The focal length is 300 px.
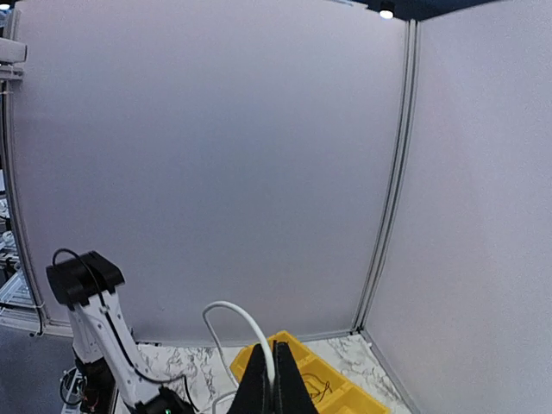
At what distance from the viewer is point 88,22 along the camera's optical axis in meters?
0.524

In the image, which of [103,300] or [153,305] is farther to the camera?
[153,305]

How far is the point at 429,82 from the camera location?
64.2cm

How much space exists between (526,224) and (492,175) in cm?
12.4

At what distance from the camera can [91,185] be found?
0.645 metres

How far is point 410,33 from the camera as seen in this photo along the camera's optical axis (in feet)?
2.184

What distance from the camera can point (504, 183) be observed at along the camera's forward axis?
436 mm

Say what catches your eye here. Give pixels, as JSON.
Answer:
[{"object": "pale cable", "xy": [246, 316]}]

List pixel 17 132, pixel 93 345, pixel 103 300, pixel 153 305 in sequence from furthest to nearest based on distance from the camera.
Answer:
1. pixel 153 305
2. pixel 17 132
3. pixel 93 345
4. pixel 103 300

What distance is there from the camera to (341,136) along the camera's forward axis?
0.735 metres

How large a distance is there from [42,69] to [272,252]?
30.47 inches

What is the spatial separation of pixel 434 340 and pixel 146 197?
781 mm

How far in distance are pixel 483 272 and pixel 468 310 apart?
0.290 feet

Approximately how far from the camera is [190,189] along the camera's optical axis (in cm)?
70.0

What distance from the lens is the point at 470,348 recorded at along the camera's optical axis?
0.472 meters

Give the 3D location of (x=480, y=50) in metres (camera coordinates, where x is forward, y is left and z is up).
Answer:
(0.457, -0.446, 0.325)

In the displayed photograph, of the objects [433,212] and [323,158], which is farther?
[323,158]

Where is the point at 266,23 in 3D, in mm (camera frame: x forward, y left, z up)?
(613, 5, 426)
